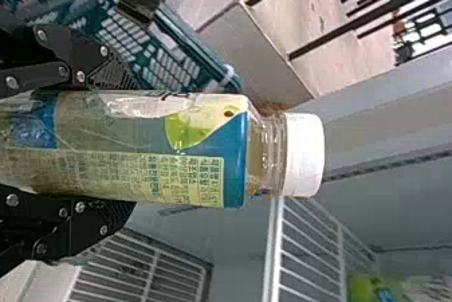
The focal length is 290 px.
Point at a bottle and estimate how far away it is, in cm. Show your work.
Pixel: (161, 146)
Endpoints: (155, 202), (159, 92)
Span in pixels = sqrt((159 - 155)^2 + (202 - 92)^2) = 110 px
True span: about 5.1 cm
Depth = focal length * true span / span in pixels = 290 * 5.1 / 110 = 13.4 cm
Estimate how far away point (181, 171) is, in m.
0.125
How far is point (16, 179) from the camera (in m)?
0.138
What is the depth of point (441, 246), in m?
0.474
